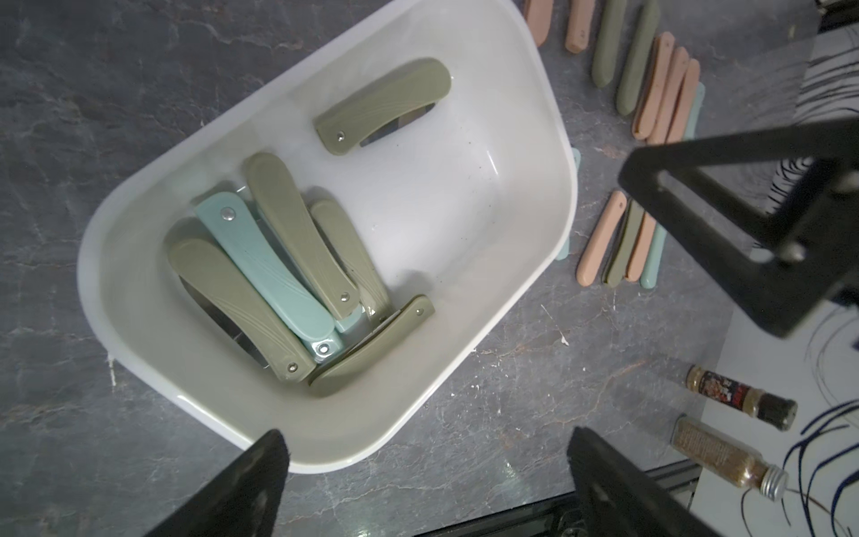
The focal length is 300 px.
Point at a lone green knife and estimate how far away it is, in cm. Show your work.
Position in the image: (381, 106)
Edge pixels: (320, 139), (447, 68)
Apparent size = √((447 - 320)² + (139 - 68)²) = 145 px
Actual size ≈ 10.0 cm
Distance = focal length × actual size / apparent size = 300 × 10.0 / 145 = 20.7 cm
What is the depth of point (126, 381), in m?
0.168
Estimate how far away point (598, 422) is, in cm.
38.4
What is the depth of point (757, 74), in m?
0.411
